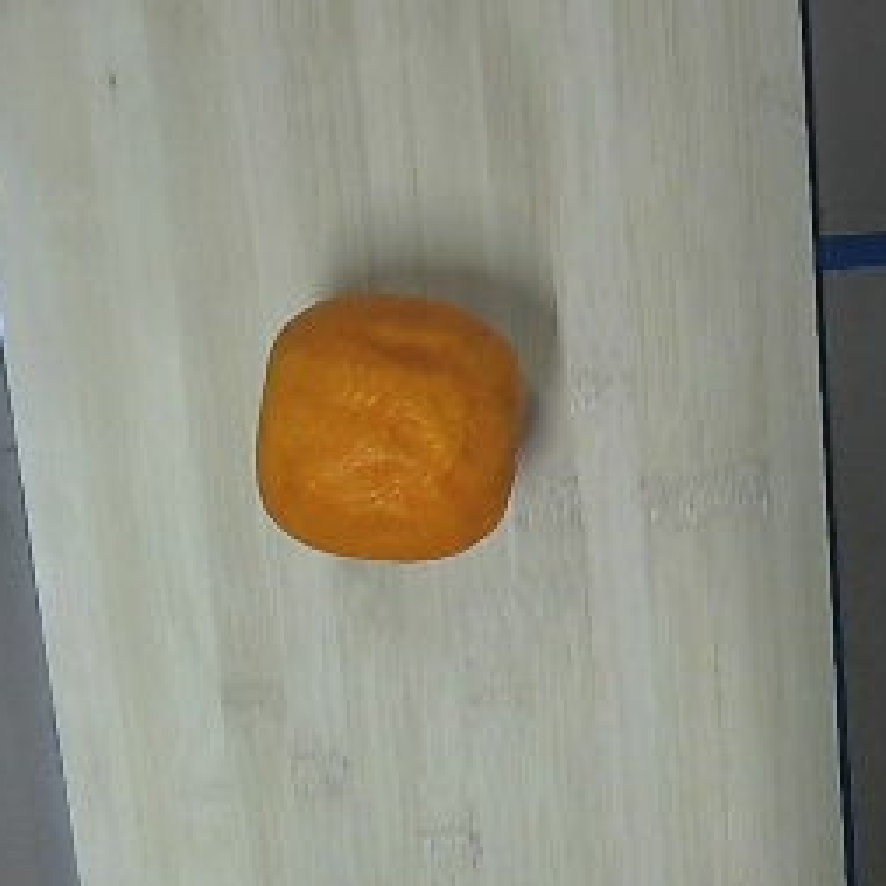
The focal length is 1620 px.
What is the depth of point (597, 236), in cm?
46.9
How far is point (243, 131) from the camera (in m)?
0.47
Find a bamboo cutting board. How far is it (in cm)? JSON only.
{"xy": [513, 782], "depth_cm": 50.1}
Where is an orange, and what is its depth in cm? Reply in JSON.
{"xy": [397, 393], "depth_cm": 42.0}
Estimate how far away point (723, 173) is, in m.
0.47
